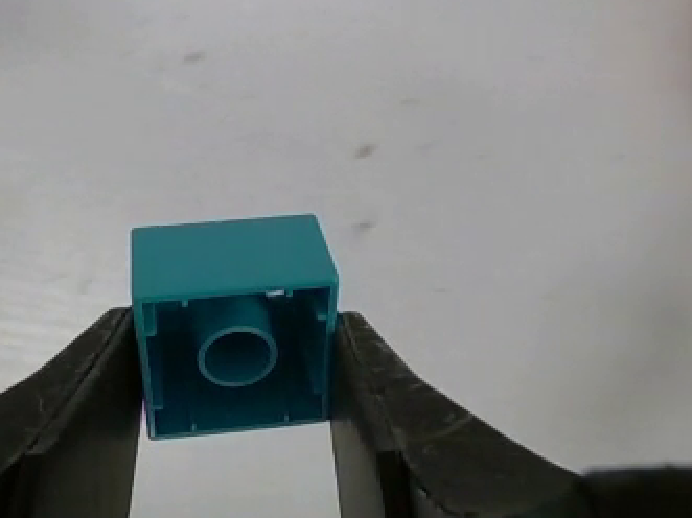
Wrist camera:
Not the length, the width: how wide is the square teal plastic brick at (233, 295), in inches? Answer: ~1.2 in.
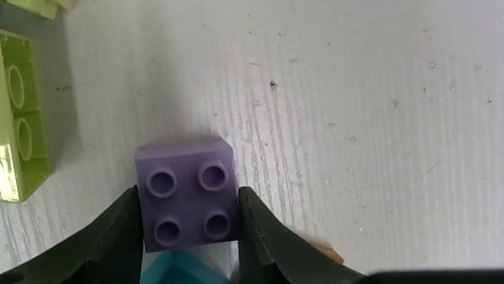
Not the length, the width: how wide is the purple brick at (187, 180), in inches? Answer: ~1.2 in.
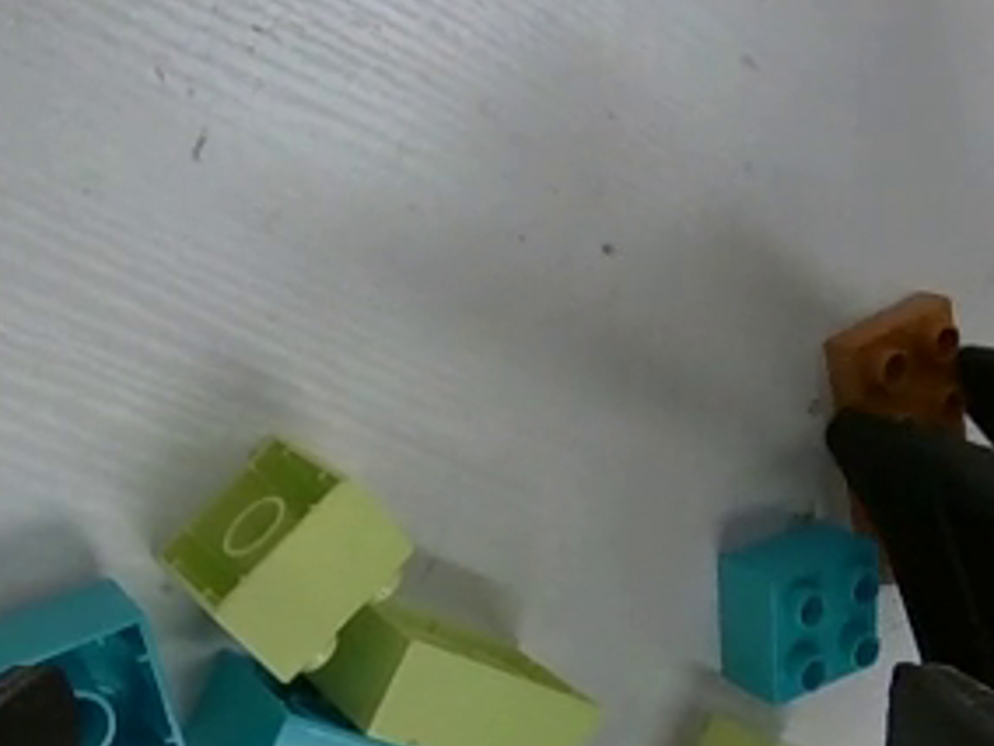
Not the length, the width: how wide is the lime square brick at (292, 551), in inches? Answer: ~1.2 in.
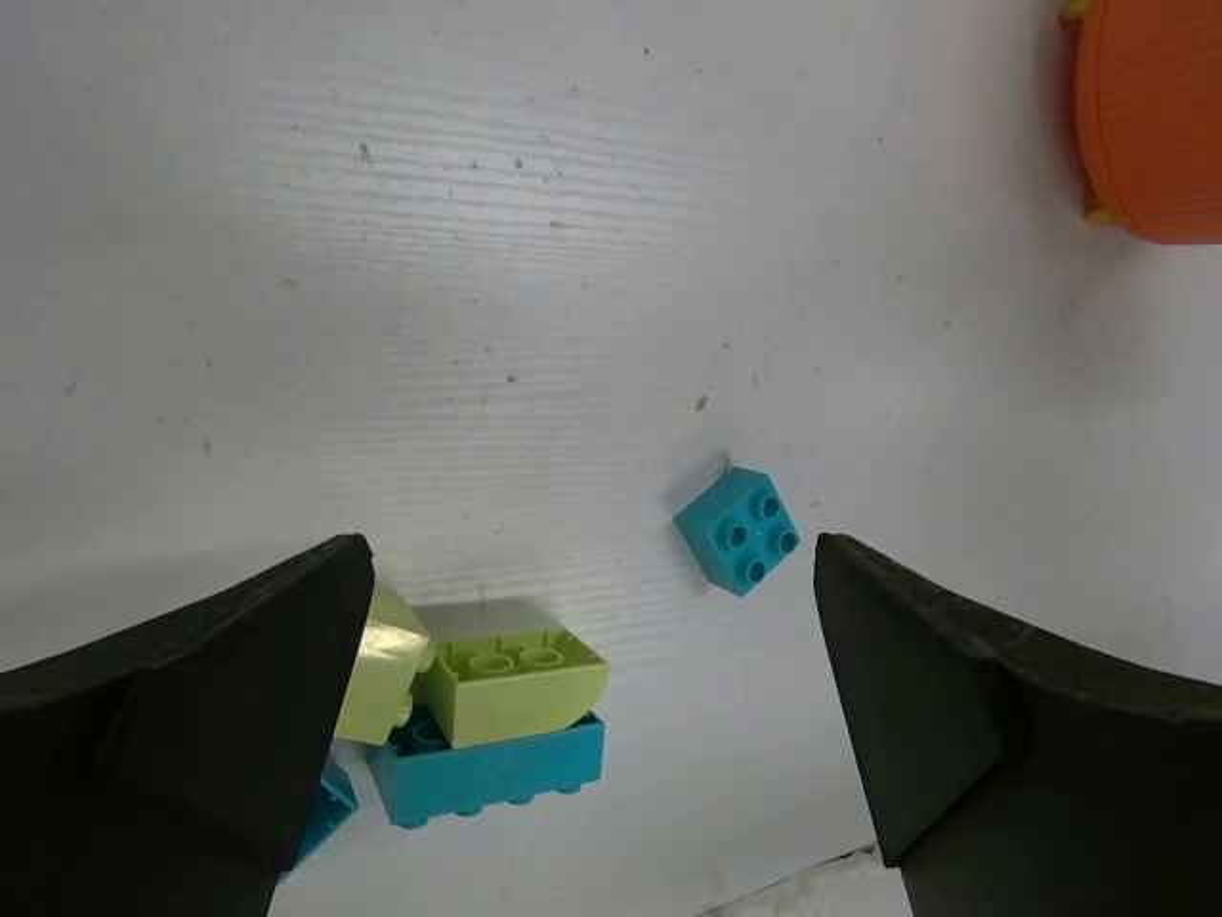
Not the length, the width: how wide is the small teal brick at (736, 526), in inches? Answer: ~1.4 in.
